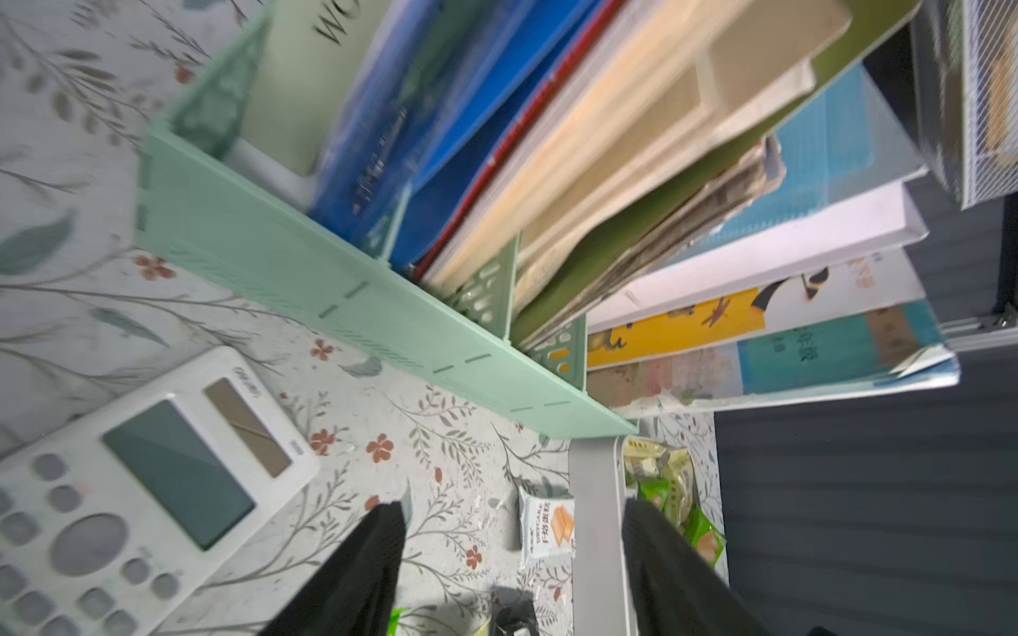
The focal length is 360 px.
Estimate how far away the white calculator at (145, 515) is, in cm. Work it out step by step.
Real size ~ 7.8 cm
Edge pixels: (91, 414), (188, 597)
Apparent size = sqrt((188 - 91)**2 + (597 - 414)**2) = 207 px
Distance = focal length * real size / apparent size = 360 * 7.8 / 207 = 13.6 cm
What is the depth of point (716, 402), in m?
0.24
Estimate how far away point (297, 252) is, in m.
0.15
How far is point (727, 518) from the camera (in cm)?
68.9
